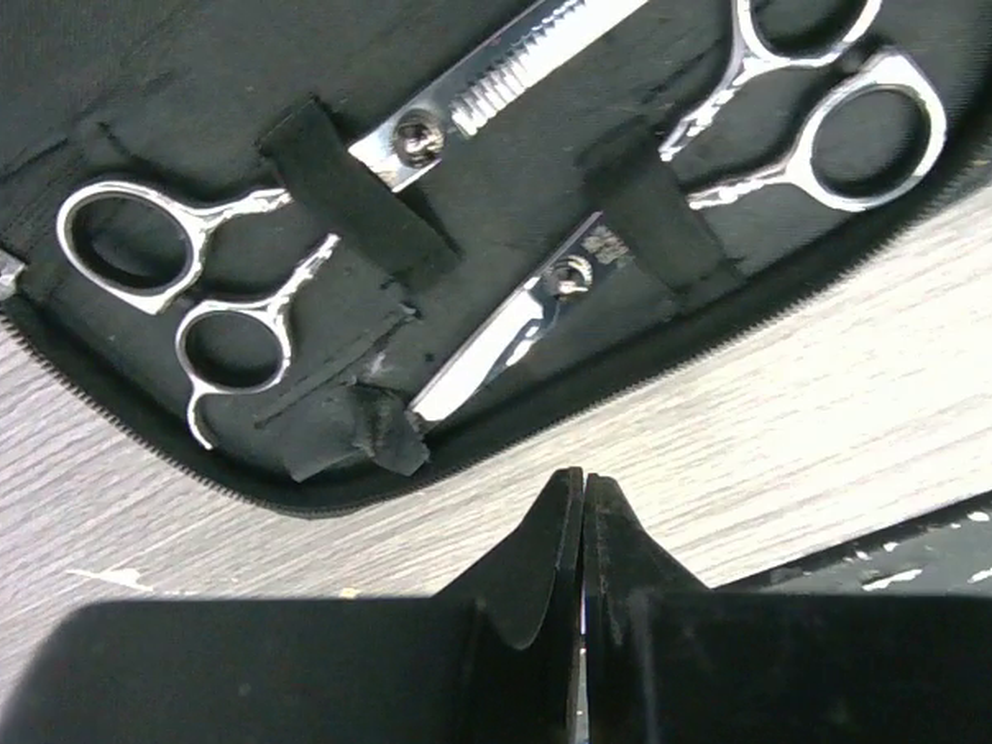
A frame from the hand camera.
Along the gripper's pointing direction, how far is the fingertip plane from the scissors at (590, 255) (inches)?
1.7 in.
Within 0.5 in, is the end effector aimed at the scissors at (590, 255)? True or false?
False.
